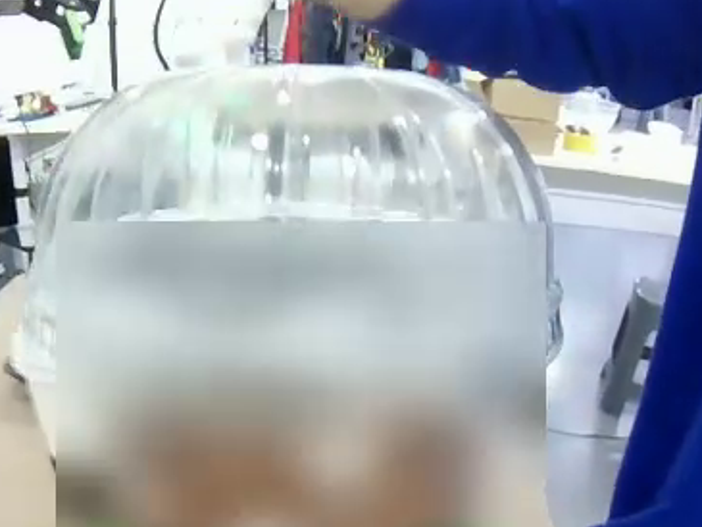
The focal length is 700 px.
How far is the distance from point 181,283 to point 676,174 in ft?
6.285

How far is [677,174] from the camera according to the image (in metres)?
1.758

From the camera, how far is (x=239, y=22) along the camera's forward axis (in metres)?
2.504

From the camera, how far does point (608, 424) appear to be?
84.71 inches

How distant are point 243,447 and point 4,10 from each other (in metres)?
0.513

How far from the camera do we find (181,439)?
88 mm

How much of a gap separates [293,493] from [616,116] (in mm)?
2181

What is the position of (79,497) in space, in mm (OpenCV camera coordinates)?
(-37, 32, 87)

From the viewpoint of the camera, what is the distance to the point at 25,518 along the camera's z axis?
1.433ft

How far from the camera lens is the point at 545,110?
1679 mm

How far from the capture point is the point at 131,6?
2456 mm

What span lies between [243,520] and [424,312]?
0.037 metres

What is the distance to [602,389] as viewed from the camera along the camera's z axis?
2.282m

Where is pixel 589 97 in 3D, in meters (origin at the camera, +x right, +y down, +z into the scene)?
(0.695, -0.496, 1.928)

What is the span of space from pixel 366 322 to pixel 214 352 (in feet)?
0.066

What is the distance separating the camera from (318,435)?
0.291 ft

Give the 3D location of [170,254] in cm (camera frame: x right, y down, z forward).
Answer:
(-2.4, -0.1, 8.9)

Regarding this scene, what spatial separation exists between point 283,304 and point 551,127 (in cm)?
172.3
